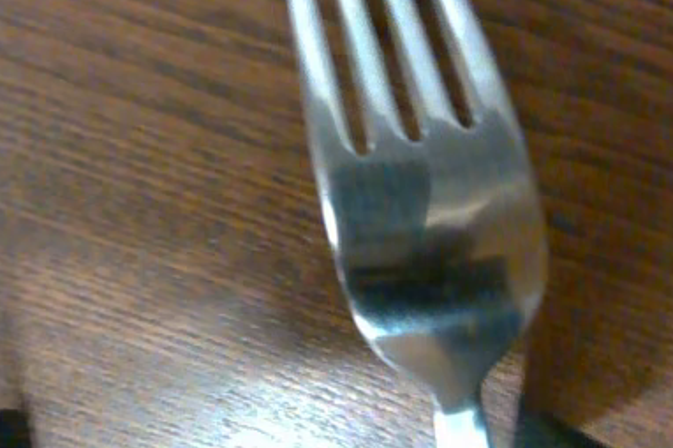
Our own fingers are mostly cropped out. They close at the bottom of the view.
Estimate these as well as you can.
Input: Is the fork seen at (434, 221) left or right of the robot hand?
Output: Right.
